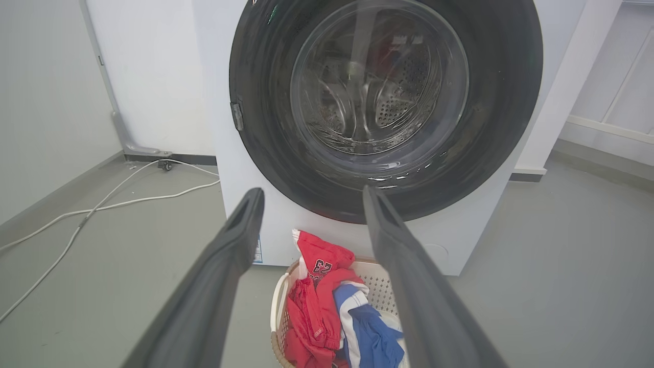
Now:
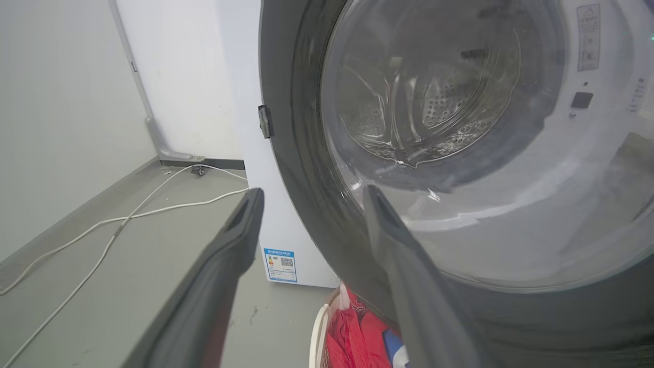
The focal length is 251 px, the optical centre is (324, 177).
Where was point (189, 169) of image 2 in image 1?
[155, 164]
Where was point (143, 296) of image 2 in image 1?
[112, 282]
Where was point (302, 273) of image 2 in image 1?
[267, 254]
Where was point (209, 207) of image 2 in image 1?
[177, 200]
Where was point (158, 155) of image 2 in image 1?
[123, 150]
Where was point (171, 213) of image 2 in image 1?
[138, 206]
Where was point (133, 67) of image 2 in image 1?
[100, 60]
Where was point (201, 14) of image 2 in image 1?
[173, 13]
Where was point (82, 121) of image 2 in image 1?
[46, 112]
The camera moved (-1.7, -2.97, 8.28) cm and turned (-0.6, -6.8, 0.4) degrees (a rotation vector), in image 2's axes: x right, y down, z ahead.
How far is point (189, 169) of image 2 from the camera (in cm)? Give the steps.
In image 1: (155, 164)
Lens distortion: small
Without the rotation = (155, 164) rotated by (0.6, 6.8, -0.4) degrees = (195, 163)
Shift in x = 195 − 189 = 6 px, too small to triangulate
Estimated depth ≈ 117.4 cm
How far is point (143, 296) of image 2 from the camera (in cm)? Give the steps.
In image 1: (112, 282)
Lens distortion: too large to triangulate
Estimated depth ≈ 62.5 cm
